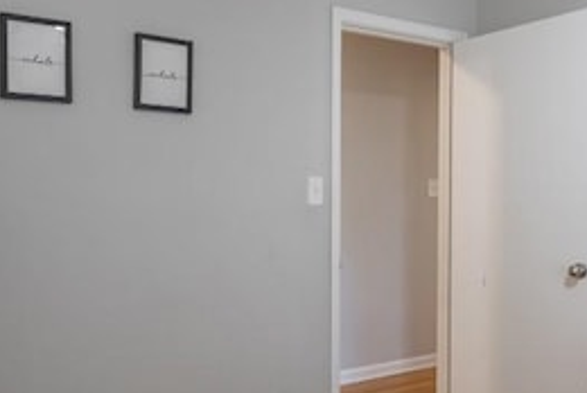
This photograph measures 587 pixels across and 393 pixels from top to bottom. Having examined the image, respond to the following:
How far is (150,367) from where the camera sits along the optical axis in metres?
2.45

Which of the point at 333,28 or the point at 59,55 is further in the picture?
the point at 333,28

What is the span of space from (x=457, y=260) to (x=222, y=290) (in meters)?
1.30

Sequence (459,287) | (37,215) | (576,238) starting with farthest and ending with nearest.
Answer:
(459,287), (576,238), (37,215)

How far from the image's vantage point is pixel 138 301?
2.42 m

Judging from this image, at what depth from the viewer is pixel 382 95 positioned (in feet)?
15.1

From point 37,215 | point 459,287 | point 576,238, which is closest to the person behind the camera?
point 37,215

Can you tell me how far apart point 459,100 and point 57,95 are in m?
1.95

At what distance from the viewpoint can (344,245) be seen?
4479 millimetres

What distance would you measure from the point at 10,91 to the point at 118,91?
0.37m

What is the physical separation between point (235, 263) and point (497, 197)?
128 cm

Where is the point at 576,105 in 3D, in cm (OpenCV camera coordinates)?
(116, -37, 282)

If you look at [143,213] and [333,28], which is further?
[333,28]

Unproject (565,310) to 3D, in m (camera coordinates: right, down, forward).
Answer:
(1.13, 0.48, 2.85)

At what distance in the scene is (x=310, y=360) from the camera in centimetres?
288

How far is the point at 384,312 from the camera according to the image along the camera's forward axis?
465 centimetres

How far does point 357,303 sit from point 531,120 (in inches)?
77.1

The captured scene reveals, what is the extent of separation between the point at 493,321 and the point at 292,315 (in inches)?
39.0

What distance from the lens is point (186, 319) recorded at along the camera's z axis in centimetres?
253

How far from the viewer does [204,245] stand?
8.44 feet

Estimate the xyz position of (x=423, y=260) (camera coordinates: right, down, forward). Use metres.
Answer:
(0.91, 0.46, 4.82)

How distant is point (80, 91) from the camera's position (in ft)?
7.49
